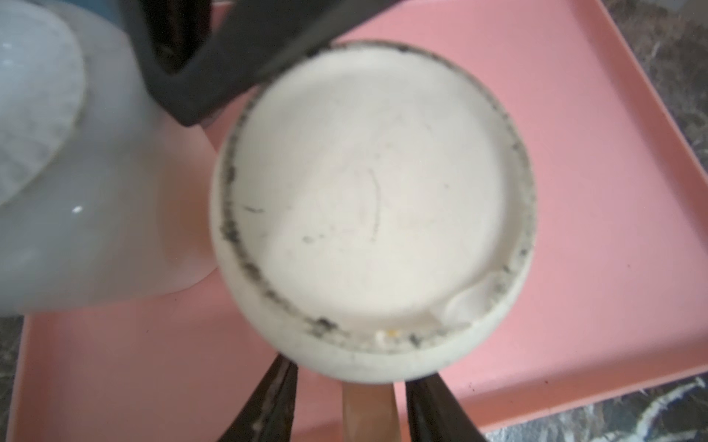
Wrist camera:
Comparing point (145, 61) and point (202, 377), the smaller distance from the camera belongs to point (145, 61).
The distance between the lens and point (446, 78) is 0.066 metres.
The z-distance from the camera to the cream mug at pixel (368, 199) is 0.055 metres.
The actual distance between point (538, 302) and the cream mug at pixel (368, 199) is close to 0.140 metres.
